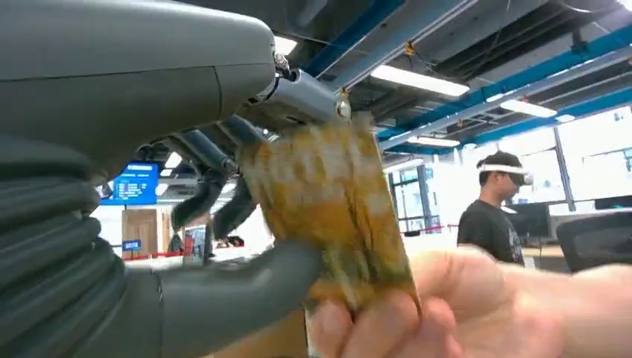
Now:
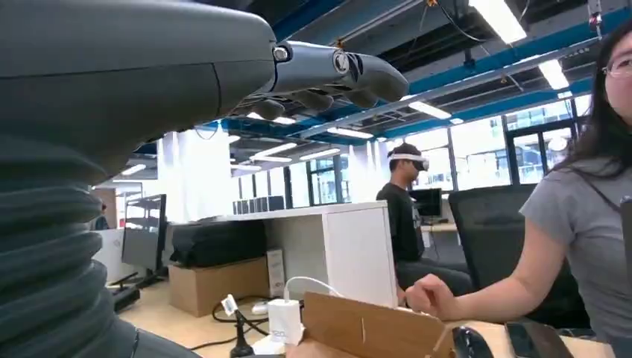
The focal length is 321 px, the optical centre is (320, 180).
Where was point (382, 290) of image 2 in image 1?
out of view
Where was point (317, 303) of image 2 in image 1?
out of view
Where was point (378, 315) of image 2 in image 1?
out of view
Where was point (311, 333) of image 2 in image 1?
out of view
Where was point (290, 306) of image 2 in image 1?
out of view
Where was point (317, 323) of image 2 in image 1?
out of view
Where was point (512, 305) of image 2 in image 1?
out of view
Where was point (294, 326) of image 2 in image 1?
out of view
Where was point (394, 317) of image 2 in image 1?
out of view
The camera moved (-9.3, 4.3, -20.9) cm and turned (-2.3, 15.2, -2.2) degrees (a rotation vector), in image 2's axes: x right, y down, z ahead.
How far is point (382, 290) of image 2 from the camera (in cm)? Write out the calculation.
Match in image 1: out of view, so can't triangulate
Estimated depth ~ 71.5 cm
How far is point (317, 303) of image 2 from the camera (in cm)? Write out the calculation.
Match in image 1: out of view, so can't triangulate
Estimated depth ~ 39.5 cm
